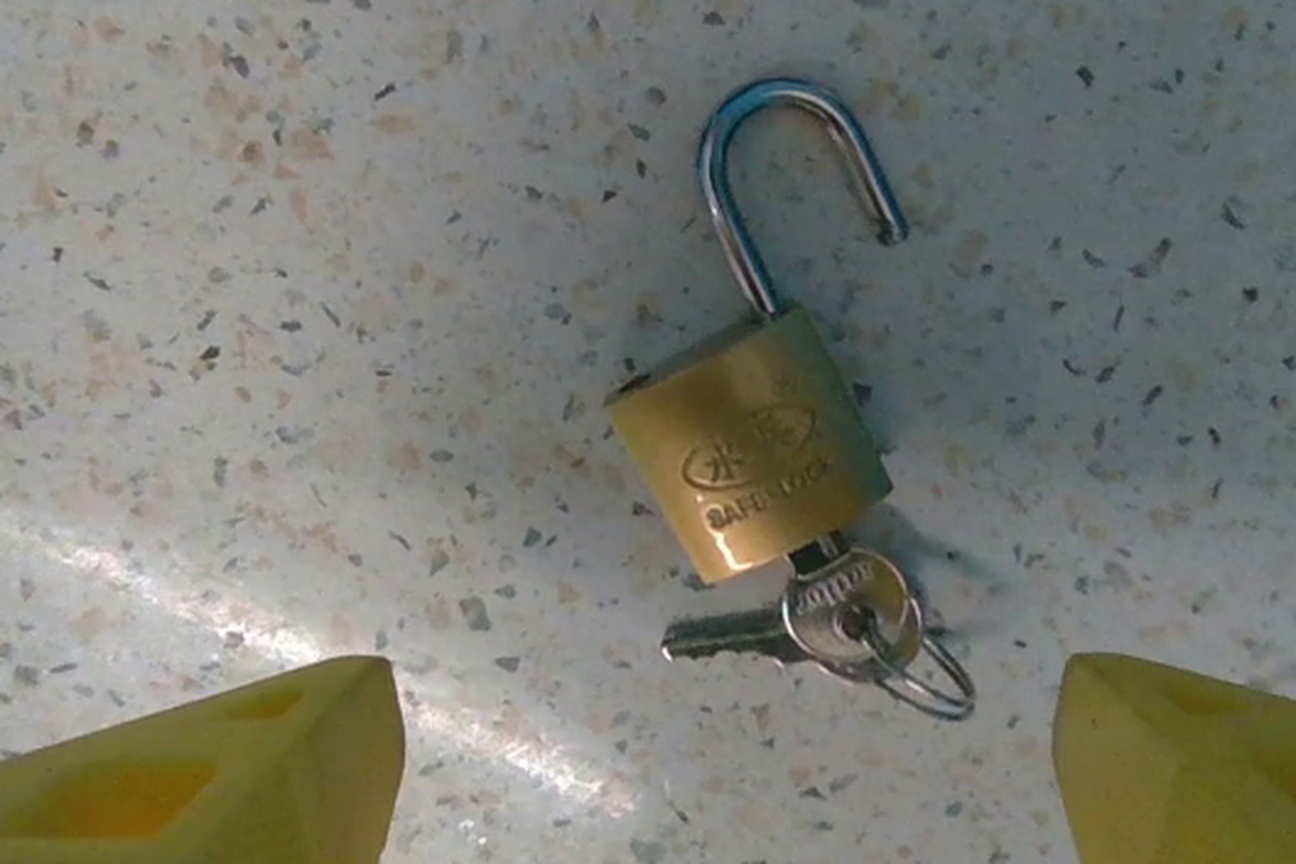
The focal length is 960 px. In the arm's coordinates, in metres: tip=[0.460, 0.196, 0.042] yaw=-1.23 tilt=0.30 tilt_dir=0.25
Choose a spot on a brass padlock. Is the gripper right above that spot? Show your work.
Brass padlock: at (747, 447)
Spot straight below the gripper: (719, 588)
Offset right in the picture: about 0.002 m
Offset up in the picture: about 0.021 m
Picture right, in the arm's axes = (cos(yaw), sin(yaw)) = (cos(-1.23), sin(-1.23)) = (0.334, -0.942)
Picture up, in the arm's axes = (-sin(yaw), cos(yaw)) = (0.942, 0.334)
Move = offset right * picture right + offset up * picture up = 0.002 * (0.334, -0.942) + 0.021 * (0.942, 0.334) = (0.020, 0.005) m
Target = tip + move = (0.460, 0.196) + (0.020, 0.005) = (0.480, 0.201) m
Length of the move = sqrt(0.020^2 + 0.005^2) = 0.021 m
Lined up (within 0.02 m)? 0.021 >= 0.02, so no
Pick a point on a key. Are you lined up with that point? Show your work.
Key: at (855, 607)
Spot straight below the gripper: (719, 588)
Offset right in the picture: about 0.015 m
Offset up in the picture: about -0.001 m
Picture right, in the arm's axes = (cos(yaw), sin(yaw)) = (cos(-1.23), sin(-1.23)) = (0.334, -0.942)
Picture up, in the arm's axes = (-sin(yaw), cos(yaw)) = (0.942, 0.334)
Move = offset right * picture right + offset up * picture up = 0.015 * (0.334, -0.942) + (-0.001) * (0.942, 0.334) = (0.004, -0.014) m
Target = tip + move = (0.460, 0.196) + (0.004, -0.014) = (0.464, 0.182) m
Length of the move = sqrt(0.004^2 + (-0.014)^2) = 0.015 m
Lined up (within 0.02 m)? 0.015 < 0.02, so yes
